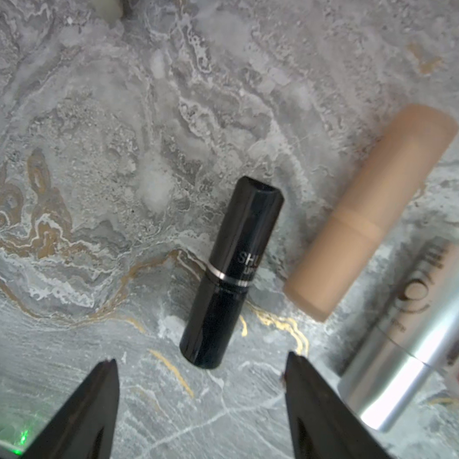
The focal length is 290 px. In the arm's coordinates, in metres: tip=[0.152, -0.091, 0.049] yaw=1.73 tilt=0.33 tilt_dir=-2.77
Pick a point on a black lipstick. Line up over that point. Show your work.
Black lipstick: pixel (247, 227)
Going straight down, the gripper lands at: (205, 328)
Gap right in the image ≈ 0.015 m
Gap up in the image ≈ 0.039 m
Image right, in the arm's axes = (cos(yaw), sin(yaw)) = (cos(1.73), sin(1.73)) = (-0.159, 0.987)
Image up, in the arm's axes = (-sin(yaw), cos(yaw)) = (-0.987, -0.159)
Move = gap right * image right + gap up * image up = 0.015 * (-0.159, 0.987) + 0.039 * (-0.987, -0.159) = (-0.041, 0.009) m
Target = tip + move = (0.152, -0.091) + (-0.041, 0.009) = (0.111, -0.082) m
Length of the move = sqrt((-0.041)^2 + 0.009^2) = 0.042 m
Lined up already (within 0.02 m)? 0.042 >= 0.02, so no
